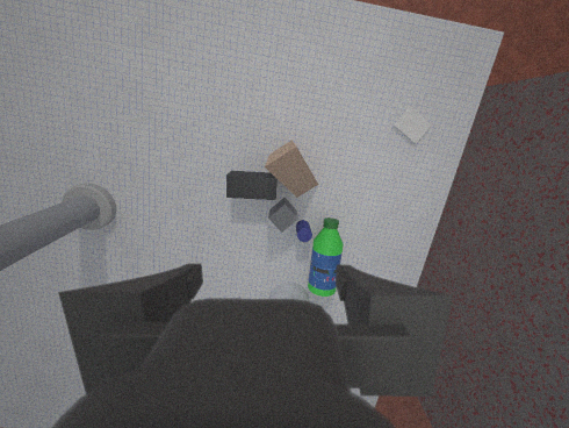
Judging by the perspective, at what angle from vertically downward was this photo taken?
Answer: ~18°.
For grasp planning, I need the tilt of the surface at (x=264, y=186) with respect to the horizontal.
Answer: ~0°.
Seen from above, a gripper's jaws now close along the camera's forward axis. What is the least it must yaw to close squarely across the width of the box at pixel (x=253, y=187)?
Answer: ~3°.
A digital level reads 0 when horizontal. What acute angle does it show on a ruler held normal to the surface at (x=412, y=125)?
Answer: ~90°.
